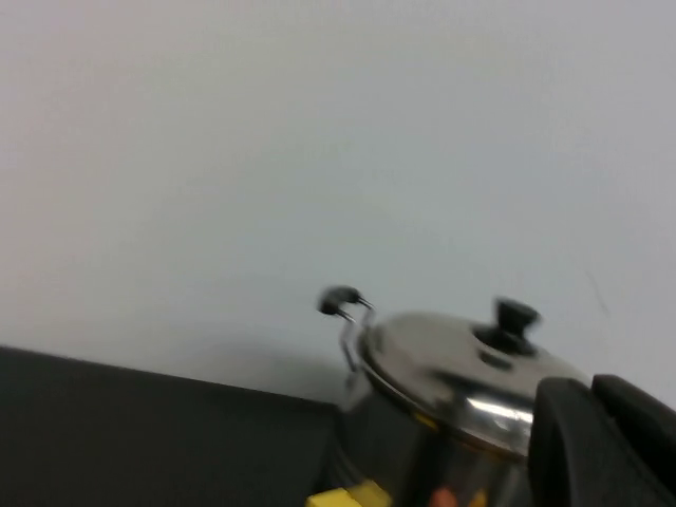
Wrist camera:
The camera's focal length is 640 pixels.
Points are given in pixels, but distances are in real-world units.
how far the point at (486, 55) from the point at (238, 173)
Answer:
The direct distance between the point at (486, 55) and the point at (238, 173) works out to 11.0 inches.
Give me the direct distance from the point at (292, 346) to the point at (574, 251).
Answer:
Going straight from the point at (292, 346) to the point at (574, 251) covers 13.5 inches.
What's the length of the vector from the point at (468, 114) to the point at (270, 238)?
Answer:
A string stretched from the point at (468, 114) to the point at (270, 238) would measure 9.6 inches.
